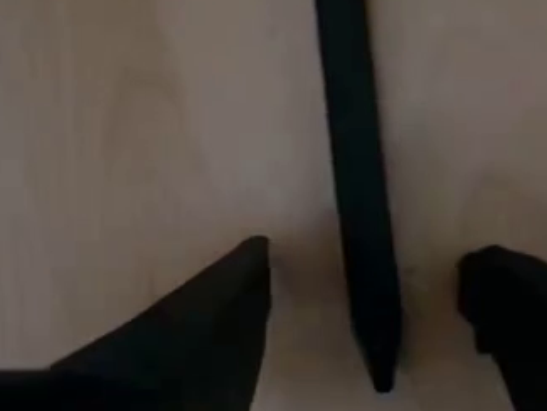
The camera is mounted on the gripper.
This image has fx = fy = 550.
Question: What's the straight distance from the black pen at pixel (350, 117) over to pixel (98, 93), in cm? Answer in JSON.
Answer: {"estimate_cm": 5.3}

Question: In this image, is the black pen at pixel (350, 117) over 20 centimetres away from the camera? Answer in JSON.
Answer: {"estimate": false}

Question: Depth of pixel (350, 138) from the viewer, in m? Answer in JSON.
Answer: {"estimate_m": 0.100}

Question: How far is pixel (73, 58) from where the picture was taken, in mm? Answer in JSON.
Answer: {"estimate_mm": 115}

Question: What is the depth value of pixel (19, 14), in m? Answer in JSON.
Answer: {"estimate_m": 0.119}

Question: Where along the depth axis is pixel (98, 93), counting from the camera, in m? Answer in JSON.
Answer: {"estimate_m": 0.114}

